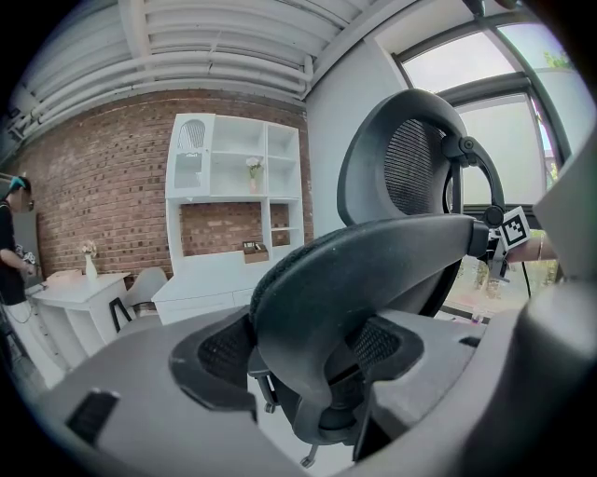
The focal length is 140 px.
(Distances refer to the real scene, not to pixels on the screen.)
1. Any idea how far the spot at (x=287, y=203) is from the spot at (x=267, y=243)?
46.4 cm
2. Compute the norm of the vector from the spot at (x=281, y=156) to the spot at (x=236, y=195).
65.5 cm
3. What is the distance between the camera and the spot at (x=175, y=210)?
85.5 cm
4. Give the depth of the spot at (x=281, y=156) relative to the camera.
127.6 cm
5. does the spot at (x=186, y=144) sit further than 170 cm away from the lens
no
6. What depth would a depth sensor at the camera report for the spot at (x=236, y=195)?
94.8 cm
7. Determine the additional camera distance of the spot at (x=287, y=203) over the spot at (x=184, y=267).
51.3 cm
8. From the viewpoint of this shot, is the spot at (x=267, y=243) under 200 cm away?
yes
